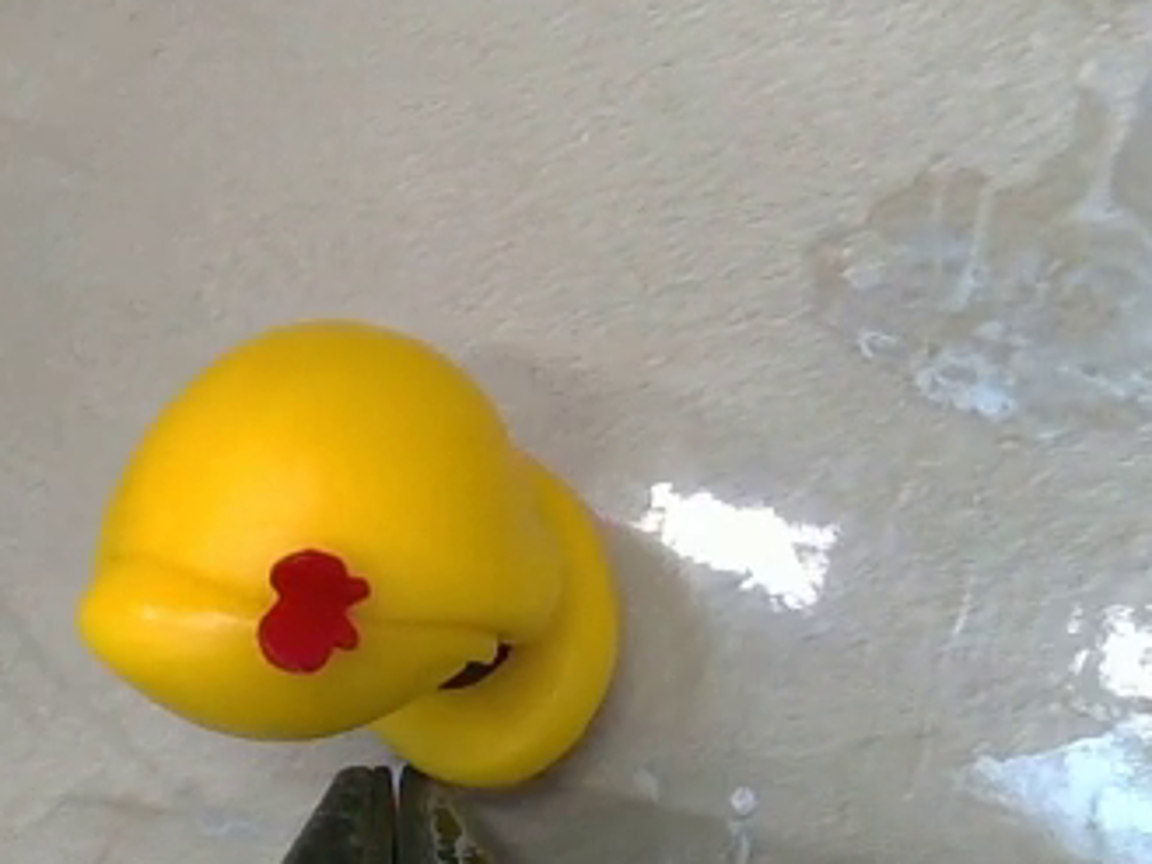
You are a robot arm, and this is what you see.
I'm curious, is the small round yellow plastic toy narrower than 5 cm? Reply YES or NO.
YES.
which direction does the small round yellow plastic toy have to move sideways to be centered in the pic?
Right.
